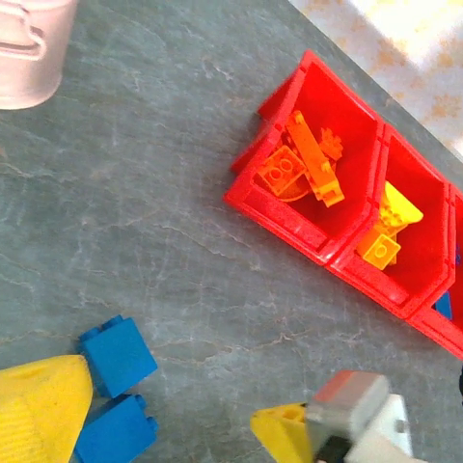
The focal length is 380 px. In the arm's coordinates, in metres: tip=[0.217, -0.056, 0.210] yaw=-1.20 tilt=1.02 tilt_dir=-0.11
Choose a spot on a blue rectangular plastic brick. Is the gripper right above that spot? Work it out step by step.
Blue rectangular plastic brick: pixel (117, 354)
Going straight down, the gripper lands at: (100, 387)
Offset right in the image ≈ 0.006 m
Offset up in the image ≈ 0.019 m
Image right, in the arm's axes = (cos(yaw), sin(yaw)) = (cos(-1.20), sin(-1.20)) = (0.362, -0.932)
Image up, in the arm's axes = (-sin(yaw), cos(yaw)) = (0.932, 0.362)
Move = offset right × image right + offset up × image up = 0.006 × (0.362, -0.932) + 0.019 × (0.932, 0.362) = (0.020, 0.001) m
New position = tip + move = (0.217, -0.056) + (0.020, 0.001) = (0.237, -0.055) m
Length of the move = √(0.020² + 0.001²) = 0.02002 m
Lined up (within 0.02 m)? 0.02002 ≥ 0.02, so no
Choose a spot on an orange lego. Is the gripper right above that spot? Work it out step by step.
Orange lego: pixel (283, 169)
Going straight down, the gripper lands at: (100, 387)
Offset right in the image ≈ 0.126 m
Offset up in the image ≈ 0.189 m
Image right, in the arm's axes = (cos(yaw), sin(yaw)) = (cos(-1.20), sin(-1.20)) = (0.362, -0.932)
Image up, in the arm's axes = (-sin(yaw), cos(yaw)) = (0.932, 0.362)
Move = offset right × image right + offset up × image up = 0.126 × (0.362, -0.932) + 0.189 × (0.932, 0.362) = (0.222, -0.049) m
New position = tip + move = (0.217, -0.056) + (0.222, -0.049) = (0.439, -0.105) m
Length of the move = √(0.222² + (-0.049)²) = 0.227 m
Lined up (within 0.02 m)? 0.227 ≥ 0.02, so no
